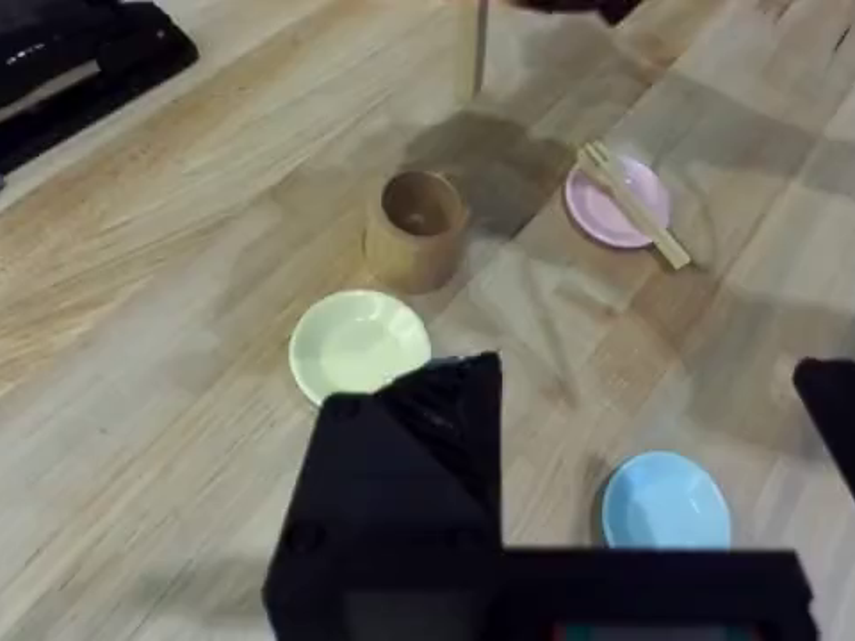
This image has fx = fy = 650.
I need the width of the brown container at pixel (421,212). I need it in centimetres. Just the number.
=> 5.5
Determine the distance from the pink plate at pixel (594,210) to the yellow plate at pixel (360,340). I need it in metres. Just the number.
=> 0.191
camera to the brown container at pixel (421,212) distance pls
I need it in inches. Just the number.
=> 16.0
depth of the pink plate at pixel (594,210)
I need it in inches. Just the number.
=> 18.2
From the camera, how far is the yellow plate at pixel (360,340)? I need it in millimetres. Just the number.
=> 385
